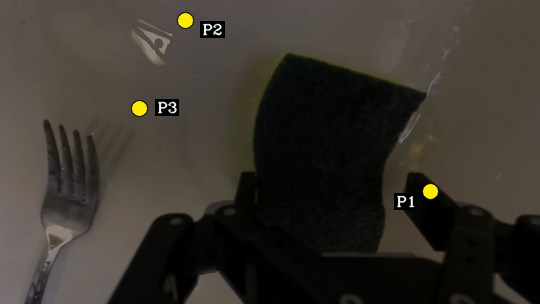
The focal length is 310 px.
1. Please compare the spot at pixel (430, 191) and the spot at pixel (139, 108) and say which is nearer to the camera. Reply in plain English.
The spot at pixel (430, 191) is closer.
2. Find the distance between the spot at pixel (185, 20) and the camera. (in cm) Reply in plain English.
The depth is 15.0 cm.
